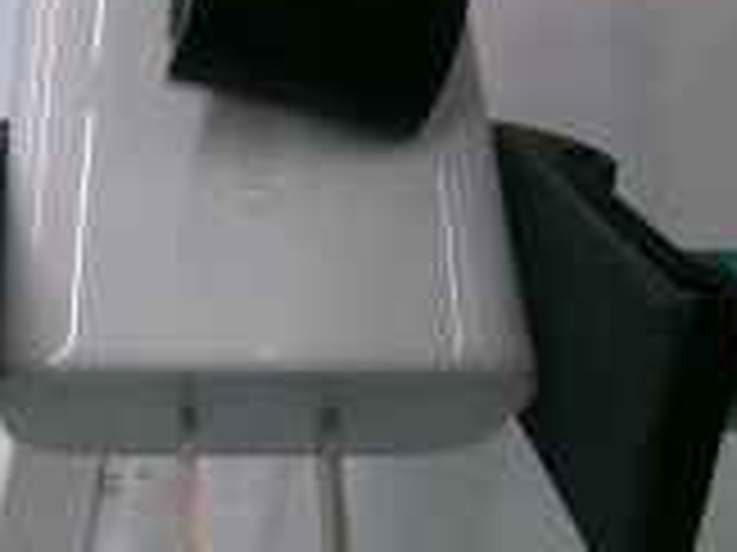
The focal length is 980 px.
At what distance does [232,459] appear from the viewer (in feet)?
0.696

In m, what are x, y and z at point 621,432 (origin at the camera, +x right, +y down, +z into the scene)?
(0.019, 0.012, 0.084)

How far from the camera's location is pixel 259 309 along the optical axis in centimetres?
8.6

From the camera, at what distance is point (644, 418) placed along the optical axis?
81mm

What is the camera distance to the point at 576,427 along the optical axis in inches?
3.57

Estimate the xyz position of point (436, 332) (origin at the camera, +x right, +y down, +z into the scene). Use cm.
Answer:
(0.5, 0.5, 8.9)

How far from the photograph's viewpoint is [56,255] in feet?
0.274

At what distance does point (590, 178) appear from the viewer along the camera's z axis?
9.5 cm

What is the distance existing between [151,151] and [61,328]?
0.73 inches

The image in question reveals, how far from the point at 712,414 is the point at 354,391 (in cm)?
2.7

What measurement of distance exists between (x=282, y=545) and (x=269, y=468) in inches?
0.65

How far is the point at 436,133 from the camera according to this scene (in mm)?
97

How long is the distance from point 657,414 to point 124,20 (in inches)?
2.36

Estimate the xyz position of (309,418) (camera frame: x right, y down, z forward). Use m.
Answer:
(-0.006, 0.013, 0.092)

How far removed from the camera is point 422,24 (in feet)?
0.296

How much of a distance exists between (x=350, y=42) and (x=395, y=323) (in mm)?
26

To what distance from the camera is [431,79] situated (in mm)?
93

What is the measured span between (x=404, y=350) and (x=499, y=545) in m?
0.105
